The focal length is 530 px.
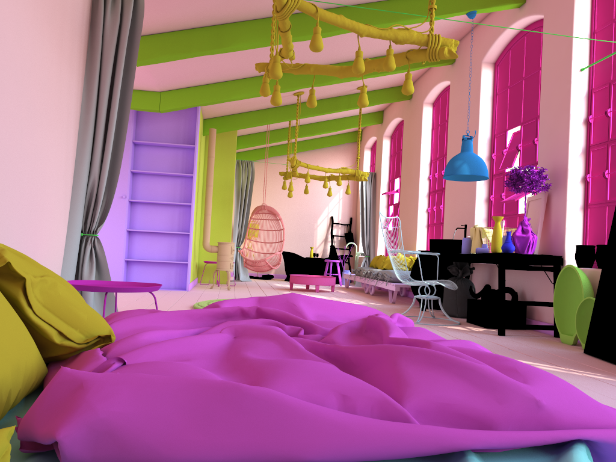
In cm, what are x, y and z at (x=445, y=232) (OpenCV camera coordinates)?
(217, -7, 841)

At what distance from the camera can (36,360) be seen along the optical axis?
5.06 ft

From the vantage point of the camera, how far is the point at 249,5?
555cm

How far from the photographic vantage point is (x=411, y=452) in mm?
1170

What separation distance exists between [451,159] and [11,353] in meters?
5.65

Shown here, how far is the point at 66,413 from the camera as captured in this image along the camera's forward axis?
105 cm

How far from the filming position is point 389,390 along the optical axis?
54.4 inches

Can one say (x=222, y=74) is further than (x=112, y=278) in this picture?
No

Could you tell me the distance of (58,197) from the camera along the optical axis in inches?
141

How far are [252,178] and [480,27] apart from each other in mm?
6219

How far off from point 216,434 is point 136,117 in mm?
8345

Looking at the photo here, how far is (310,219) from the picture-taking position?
14344 mm

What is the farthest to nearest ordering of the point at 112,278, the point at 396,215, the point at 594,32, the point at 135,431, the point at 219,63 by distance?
the point at 396,215 > the point at 112,278 > the point at 219,63 > the point at 594,32 > the point at 135,431

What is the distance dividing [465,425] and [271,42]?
4452 mm

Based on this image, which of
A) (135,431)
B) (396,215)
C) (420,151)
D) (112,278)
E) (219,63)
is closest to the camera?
(135,431)

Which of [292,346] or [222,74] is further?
[222,74]

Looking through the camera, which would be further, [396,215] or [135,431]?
[396,215]

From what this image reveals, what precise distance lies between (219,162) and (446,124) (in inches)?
177

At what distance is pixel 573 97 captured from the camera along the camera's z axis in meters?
5.44

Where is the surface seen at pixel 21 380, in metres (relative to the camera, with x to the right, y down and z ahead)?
(-0.74, 0.37, 1.37)

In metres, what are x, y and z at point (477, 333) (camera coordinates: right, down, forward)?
(1.67, 0.95, 5.28)

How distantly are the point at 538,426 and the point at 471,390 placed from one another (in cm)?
19

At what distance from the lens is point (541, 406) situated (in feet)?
4.51
